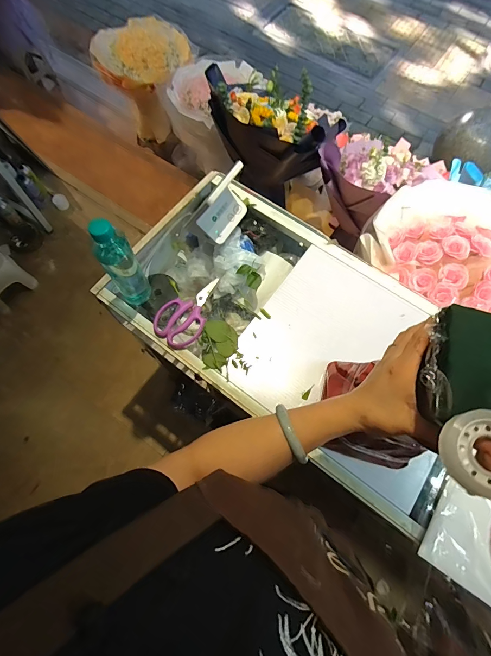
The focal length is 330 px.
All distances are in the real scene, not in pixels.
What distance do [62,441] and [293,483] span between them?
2.958ft

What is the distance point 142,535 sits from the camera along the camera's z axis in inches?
8.25

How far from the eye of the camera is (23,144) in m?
1.572

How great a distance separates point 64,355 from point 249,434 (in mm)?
1239

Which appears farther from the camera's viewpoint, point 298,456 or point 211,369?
point 211,369

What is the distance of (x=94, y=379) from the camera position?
4.386 ft

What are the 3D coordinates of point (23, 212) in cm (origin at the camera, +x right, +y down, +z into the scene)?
(-100.5, -52.4, 144.0)

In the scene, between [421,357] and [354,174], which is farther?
[354,174]

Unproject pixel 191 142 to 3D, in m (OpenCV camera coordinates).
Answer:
(-0.309, -1.050, 1.821)

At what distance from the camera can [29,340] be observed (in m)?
1.338

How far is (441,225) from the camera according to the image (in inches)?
34.43

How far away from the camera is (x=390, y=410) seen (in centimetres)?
33.5

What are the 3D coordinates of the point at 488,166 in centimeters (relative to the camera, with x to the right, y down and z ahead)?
(150.4, -100.5, 205.5)

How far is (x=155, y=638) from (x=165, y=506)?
68 mm

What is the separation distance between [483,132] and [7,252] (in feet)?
8.785

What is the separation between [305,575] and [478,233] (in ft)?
3.066

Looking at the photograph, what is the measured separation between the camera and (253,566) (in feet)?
0.757

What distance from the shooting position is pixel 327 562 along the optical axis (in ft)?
0.913

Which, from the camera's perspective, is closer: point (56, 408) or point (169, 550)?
point (169, 550)

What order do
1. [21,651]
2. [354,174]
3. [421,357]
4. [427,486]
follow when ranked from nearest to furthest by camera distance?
[21,651] < [421,357] < [427,486] < [354,174]

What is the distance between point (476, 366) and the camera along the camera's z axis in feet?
0.970

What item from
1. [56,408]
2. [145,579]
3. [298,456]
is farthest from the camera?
[56,408]

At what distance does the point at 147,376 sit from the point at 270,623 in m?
1.199
